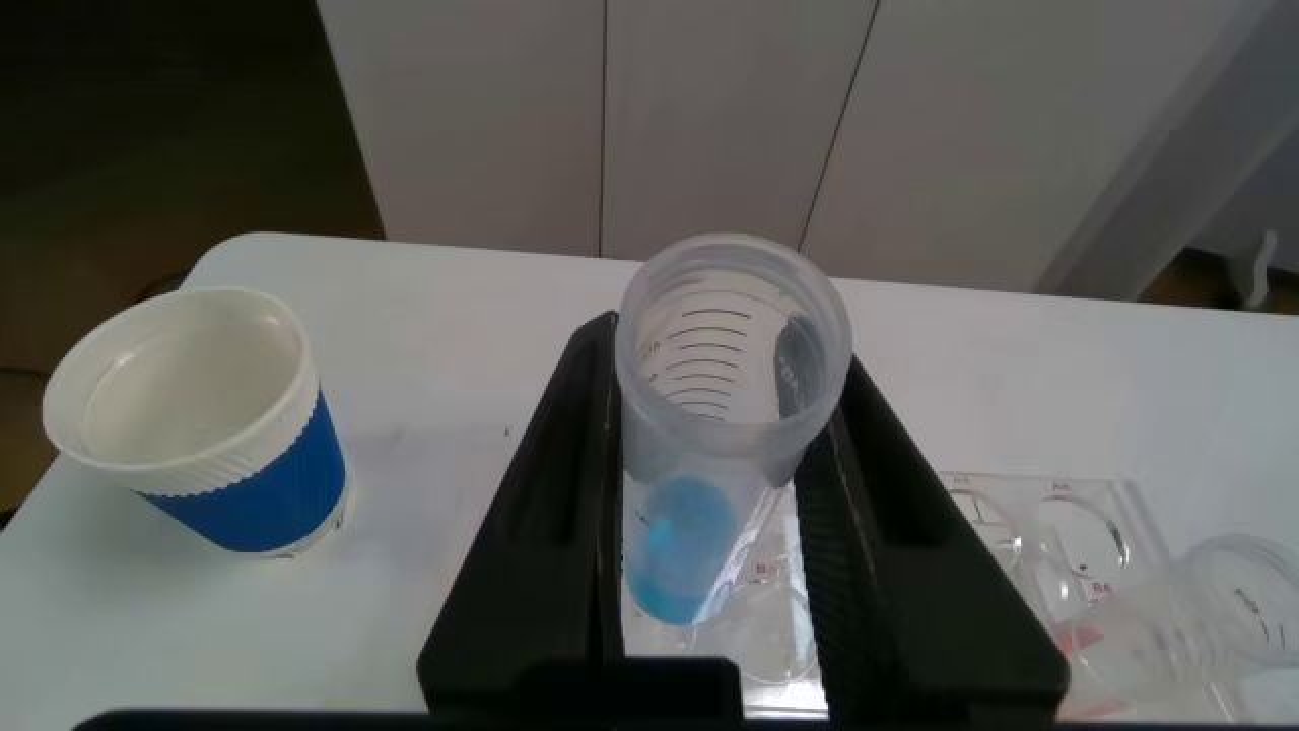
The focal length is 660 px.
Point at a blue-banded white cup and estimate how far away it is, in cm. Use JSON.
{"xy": [187, 409], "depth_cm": 21.1}
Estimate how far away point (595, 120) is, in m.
1.09
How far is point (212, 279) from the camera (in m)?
0.36
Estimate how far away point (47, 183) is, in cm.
156.3
